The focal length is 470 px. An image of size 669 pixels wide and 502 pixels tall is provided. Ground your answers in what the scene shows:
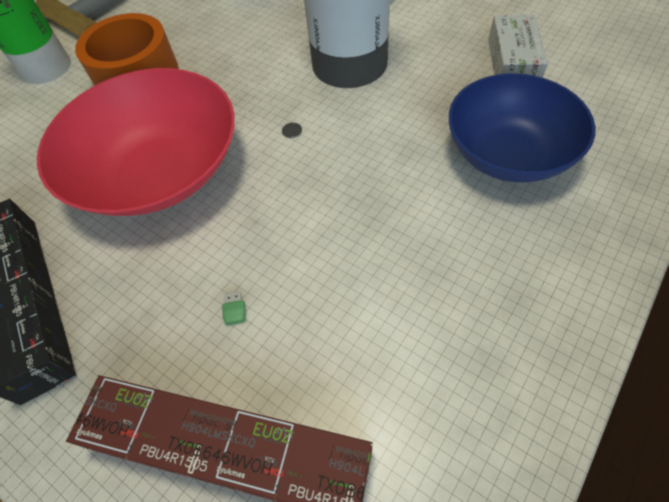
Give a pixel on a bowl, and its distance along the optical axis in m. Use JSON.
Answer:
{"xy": [136, 142], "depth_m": 0.500}

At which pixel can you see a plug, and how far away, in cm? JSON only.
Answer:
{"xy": [233, 309], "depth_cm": 38.9}

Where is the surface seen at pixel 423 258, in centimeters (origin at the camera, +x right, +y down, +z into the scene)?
(7.7, 0.6, 41.1)

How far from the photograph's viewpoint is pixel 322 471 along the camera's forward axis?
29.5cm

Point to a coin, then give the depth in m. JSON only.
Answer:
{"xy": [292, 130], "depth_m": 0.499}

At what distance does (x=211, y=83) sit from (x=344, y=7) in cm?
14.8

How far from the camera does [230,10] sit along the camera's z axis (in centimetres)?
62.4

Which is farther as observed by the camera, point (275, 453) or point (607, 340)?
point (607, 340)

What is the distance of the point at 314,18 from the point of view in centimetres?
47.5

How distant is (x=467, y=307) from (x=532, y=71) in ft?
0.898

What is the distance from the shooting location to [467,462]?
1.066 feet

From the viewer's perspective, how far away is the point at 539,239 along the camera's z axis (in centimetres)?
41.3

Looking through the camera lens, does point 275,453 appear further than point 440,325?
No

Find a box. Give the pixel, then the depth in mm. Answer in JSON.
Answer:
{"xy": [222, 444], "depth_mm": 307}

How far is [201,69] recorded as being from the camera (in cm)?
56.5

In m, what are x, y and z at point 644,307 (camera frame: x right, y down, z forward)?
(0.244, 0.045, 0.374)

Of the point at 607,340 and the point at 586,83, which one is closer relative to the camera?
the point at 607,340

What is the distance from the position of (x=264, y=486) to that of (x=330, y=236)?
21.2cm

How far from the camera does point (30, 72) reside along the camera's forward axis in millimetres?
555

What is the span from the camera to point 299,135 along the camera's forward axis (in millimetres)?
497

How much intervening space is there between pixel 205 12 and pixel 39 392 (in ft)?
1.635
